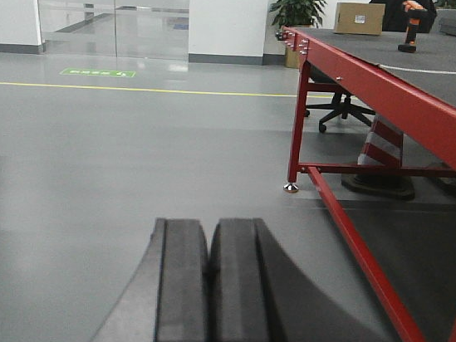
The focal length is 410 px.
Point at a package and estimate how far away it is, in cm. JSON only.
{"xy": [355, 17], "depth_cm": 208.8}
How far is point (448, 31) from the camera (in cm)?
230.7
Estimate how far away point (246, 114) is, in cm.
328.4
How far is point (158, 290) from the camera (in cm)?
8.7
